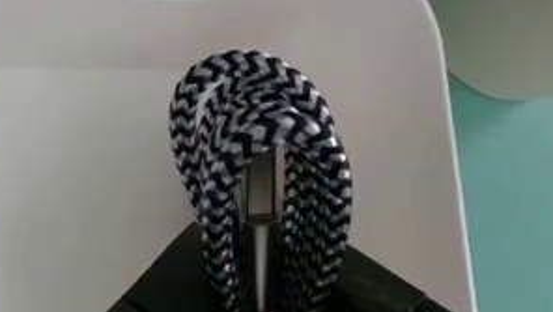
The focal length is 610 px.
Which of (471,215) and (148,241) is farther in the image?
(471,215)

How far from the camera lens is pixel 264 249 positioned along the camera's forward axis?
8.0 cm

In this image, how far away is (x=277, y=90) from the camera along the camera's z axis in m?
0.073

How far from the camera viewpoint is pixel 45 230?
175 mm

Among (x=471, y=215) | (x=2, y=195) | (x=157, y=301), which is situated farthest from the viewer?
(x=471, y=215)

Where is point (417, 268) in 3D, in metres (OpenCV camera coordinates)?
(0.034, 0.027, 0.152)

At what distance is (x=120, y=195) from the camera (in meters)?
0.186

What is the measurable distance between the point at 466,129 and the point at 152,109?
12.9 cm

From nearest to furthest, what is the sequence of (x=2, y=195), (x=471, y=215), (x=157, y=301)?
(x=157, y=301)
(x=2, y=195)
(x=471, y=215)

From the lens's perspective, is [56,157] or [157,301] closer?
[157,301]

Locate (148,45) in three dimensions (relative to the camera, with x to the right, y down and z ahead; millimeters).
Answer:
(-38, -33, 175)

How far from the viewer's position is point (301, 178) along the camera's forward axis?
3.03 inches

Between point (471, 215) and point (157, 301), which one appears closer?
point (157, 301)

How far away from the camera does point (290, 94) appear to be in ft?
0.240

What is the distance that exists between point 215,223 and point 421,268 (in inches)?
3.49

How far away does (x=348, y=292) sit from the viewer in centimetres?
7.9

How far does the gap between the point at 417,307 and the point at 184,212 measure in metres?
0.128

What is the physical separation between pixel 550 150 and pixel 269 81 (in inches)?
8.97

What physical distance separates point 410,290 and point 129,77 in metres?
0.135

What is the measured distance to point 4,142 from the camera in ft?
0.567

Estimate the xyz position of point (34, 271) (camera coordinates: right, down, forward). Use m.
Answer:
(-0.071, 0.034, 0.172)

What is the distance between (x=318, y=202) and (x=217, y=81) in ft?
0.064

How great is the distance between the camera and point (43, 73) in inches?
7.08
